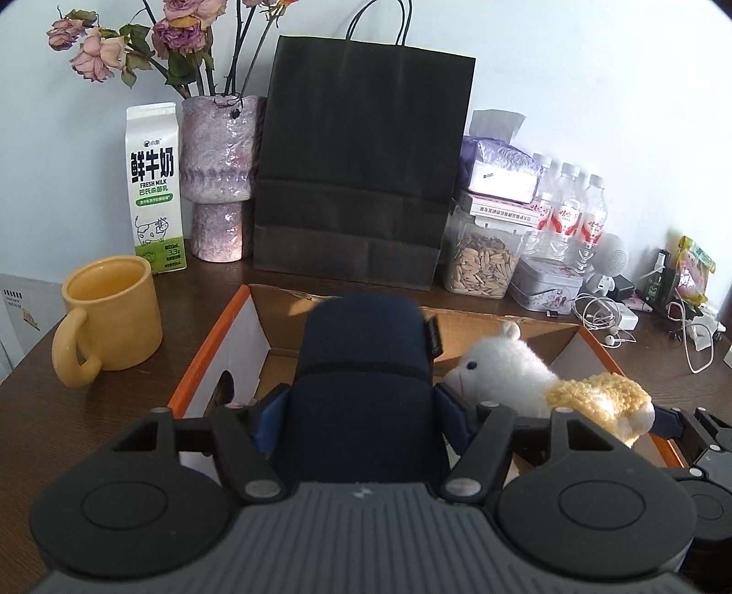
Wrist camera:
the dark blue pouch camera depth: 5.2 in.
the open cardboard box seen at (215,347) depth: 8.2 in.
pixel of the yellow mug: (110,315)
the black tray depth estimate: Can't see any black tray.
